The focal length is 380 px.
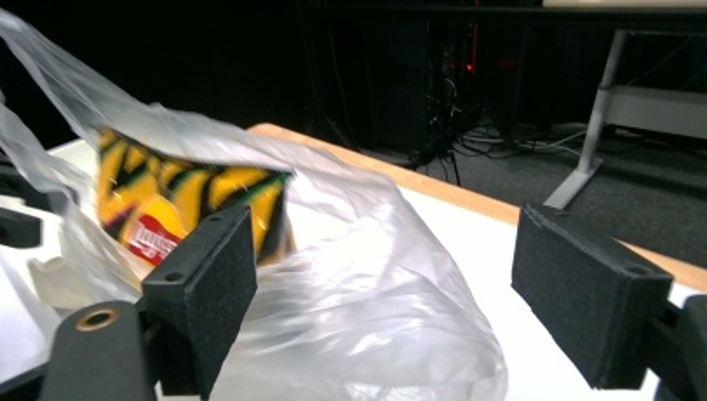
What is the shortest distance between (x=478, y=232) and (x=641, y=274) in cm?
35.7

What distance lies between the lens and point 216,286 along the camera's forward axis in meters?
0.077

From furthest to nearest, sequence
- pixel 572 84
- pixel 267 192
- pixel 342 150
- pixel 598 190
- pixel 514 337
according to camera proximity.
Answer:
1. pixel 572 84
2. pixel 598 190
3. pixel 342 150
4. pixel 514 337
5. pixel 267 192

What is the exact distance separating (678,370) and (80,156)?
0.771 meters

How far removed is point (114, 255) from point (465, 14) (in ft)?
3.620

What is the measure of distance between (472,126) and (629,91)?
74.8 cm

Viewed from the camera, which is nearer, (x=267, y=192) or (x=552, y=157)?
(x=267, y=192)

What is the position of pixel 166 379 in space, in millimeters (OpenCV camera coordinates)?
(-35, 33, 70)

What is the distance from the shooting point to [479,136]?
1975 mm

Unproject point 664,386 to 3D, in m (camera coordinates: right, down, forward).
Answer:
(0.054, 0.032, 0.065)

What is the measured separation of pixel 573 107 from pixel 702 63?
478mm

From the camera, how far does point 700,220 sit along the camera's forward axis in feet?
4.234

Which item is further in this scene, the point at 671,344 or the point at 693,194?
the point at 693,194

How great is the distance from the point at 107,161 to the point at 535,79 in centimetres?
192.1

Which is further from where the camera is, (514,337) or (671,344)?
(514,337)

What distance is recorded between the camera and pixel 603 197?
145.5cm

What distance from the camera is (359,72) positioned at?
163.2 cm

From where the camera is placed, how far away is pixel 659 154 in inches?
64.53

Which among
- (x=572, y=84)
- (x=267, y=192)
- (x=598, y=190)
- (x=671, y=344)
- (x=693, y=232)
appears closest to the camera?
(x=671, y=344)

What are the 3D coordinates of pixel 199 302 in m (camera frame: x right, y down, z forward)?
(-0.028, 0.019, 0.069)

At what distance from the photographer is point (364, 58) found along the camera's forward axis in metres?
1.617

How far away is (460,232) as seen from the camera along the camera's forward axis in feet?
1.359

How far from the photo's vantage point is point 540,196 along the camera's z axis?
1.530 meters
